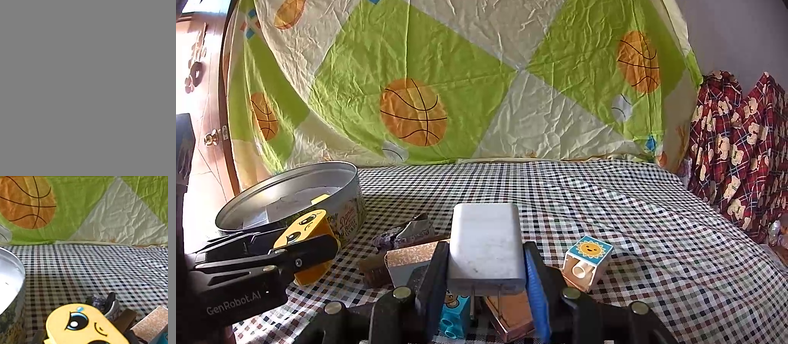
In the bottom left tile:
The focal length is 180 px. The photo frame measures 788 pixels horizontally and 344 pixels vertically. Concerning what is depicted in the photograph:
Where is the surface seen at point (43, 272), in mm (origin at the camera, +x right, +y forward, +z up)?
(-81, 355, -23)

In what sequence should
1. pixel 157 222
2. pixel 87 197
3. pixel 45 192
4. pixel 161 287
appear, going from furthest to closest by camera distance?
pixel 157 222 → pixel 87 197 → pixel 45 192 → pixel 161 287

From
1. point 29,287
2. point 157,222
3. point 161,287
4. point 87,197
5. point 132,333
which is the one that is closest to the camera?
point 132,333

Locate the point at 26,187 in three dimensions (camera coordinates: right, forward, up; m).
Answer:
(-0.139, 0.409, 0.182)

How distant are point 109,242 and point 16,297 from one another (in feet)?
1.457

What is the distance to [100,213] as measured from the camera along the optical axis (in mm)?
507

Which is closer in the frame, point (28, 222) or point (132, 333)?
point (132, 333)

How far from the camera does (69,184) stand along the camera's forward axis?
44.3 centimetres

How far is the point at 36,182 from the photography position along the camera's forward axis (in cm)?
41.3

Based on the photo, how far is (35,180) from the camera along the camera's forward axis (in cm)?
41.0

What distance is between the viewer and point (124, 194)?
1.654 feet

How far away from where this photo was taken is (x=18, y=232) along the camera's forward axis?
0.462 meters

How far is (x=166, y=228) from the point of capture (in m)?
0.598

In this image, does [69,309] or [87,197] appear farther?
[87,197]

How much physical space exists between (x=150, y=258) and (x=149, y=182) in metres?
0.243

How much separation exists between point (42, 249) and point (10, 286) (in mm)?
217

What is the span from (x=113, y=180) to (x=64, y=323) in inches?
18.26

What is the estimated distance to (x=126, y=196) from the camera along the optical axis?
0.510 m

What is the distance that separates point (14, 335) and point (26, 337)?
0.146 ft

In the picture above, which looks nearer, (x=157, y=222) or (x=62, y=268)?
(x=62, y=268)

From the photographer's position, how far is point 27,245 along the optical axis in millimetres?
493

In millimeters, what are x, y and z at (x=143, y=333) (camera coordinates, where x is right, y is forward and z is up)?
(57, 158, -69)

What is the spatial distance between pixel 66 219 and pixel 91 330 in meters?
0.412
